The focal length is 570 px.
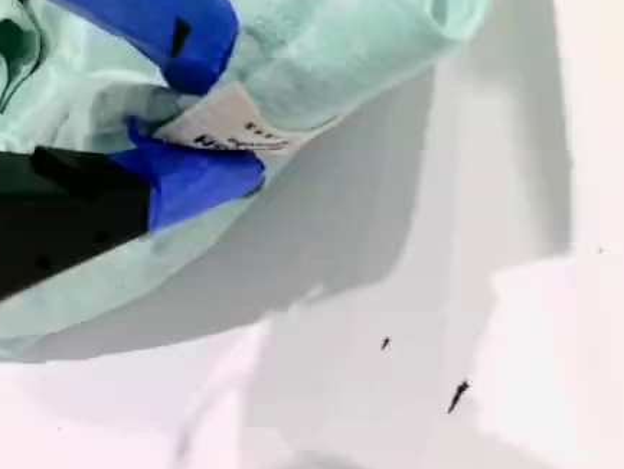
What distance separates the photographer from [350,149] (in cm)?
17.4

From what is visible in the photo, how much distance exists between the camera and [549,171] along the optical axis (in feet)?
0.480

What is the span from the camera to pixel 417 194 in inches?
6.40

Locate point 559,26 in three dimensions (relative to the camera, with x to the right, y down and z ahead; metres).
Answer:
(0.064, -0.054, 0.148)

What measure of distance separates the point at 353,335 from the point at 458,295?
0.108 feet

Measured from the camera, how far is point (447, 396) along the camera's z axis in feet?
0.502

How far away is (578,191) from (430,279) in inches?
1.71

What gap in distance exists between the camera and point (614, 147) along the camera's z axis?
139mm

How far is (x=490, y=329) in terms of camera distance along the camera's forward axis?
150 millimetres

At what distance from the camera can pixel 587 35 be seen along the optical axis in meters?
0.144

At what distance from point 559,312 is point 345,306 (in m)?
0.058

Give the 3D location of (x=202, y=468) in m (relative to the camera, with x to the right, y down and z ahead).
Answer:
(-0.036, 0.077, 0.189)

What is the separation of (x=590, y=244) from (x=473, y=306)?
0.032 m

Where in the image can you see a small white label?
[228,116]

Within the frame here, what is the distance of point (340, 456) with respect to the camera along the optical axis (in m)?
0.165
